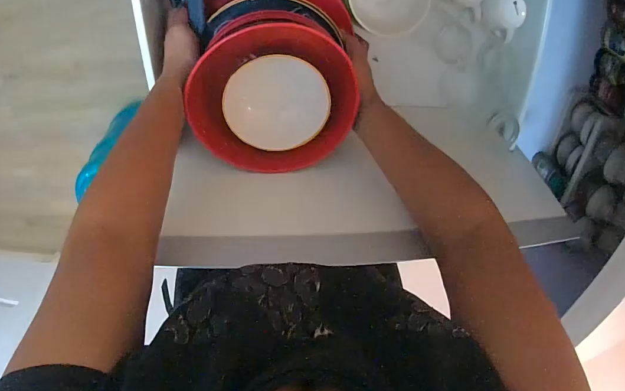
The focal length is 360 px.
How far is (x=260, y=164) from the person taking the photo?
16.78 inches

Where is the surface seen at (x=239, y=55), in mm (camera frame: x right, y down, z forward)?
(-72, -147, 356)

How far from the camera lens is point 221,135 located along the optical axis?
16.03 inches

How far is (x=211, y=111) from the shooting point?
1.269ft

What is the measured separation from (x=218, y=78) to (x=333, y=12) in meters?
0.185

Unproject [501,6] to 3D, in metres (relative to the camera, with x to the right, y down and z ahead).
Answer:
(0.292, -0.258, 0.422)

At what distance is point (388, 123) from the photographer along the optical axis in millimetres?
404

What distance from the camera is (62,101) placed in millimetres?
964

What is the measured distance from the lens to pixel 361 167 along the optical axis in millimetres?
440

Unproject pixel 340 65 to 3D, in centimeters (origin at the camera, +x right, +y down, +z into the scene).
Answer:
(3.4, -13.6, 37.0)

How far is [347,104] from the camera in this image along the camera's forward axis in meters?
0.405

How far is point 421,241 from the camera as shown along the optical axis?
0.369 meters

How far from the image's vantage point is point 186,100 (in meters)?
0.365
